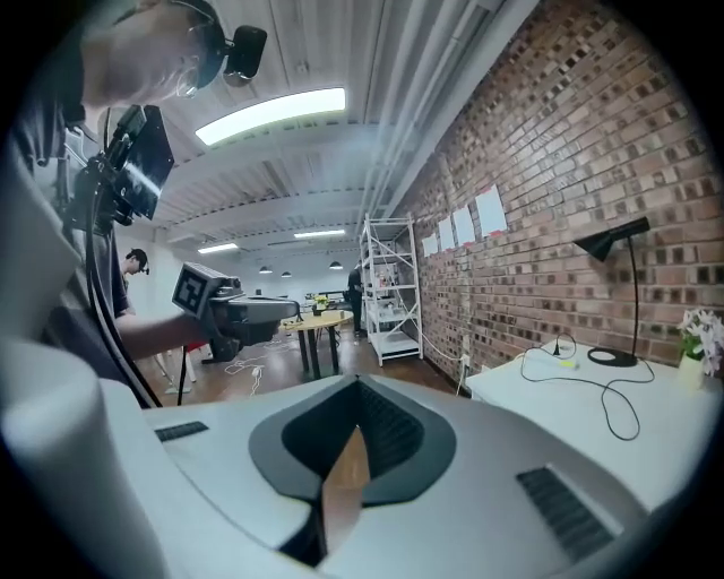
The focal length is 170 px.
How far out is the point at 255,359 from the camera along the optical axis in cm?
242.5

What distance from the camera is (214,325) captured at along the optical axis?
7.73 inches

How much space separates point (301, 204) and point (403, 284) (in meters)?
2.44

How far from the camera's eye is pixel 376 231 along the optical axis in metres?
2.32

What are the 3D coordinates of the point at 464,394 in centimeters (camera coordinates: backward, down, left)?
(-123.9, 93.9, -91.4)

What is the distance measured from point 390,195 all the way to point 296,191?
1777 mm

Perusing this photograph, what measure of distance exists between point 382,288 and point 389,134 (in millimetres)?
1731

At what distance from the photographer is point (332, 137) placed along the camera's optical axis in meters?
1.55

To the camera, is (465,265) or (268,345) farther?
(268,345)

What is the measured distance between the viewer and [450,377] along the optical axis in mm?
1492

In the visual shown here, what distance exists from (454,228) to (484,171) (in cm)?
53.9

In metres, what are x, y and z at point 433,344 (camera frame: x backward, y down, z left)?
(-1.847, 0.652, -0.843)

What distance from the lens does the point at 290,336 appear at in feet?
12.07

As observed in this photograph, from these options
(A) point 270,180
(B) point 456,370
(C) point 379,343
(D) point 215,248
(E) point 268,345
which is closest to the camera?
(B) point 456,370

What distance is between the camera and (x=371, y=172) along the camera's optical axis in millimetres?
1990

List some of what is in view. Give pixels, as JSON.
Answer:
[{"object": "table", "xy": [656, 435]}]

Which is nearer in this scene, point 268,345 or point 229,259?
point 268,345

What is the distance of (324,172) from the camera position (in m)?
2.44
